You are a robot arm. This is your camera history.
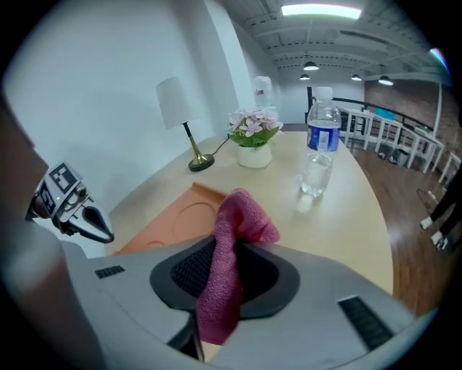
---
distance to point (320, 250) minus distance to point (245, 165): -26 cm
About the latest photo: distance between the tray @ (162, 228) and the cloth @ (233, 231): 16 cm
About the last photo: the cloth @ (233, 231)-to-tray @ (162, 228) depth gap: 8 cm
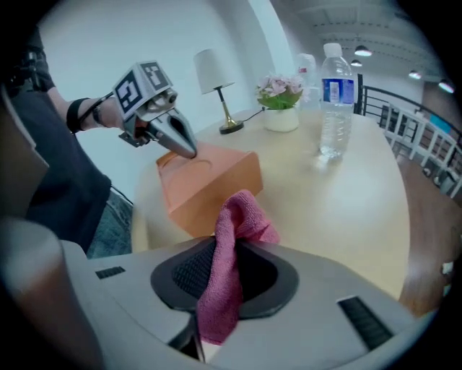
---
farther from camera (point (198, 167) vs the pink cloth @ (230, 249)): point (198, 167)
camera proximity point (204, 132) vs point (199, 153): point (199, 153)
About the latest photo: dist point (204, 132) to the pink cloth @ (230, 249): 75 cm
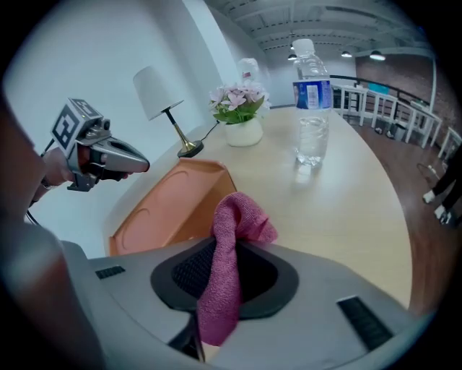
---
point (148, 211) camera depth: 17 cm
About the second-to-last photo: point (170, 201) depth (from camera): 13 cm
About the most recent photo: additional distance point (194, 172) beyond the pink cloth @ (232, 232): 10 cm
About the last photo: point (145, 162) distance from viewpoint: 17 cm
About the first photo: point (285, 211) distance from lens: 22 cm
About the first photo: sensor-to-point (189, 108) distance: 33 cm
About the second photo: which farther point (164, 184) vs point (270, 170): point (270, 170)
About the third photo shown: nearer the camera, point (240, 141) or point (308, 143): point (308, 143)
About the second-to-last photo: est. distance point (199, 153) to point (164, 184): 9 cm
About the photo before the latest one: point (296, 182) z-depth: 18 cm
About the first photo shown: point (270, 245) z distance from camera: 8 cm
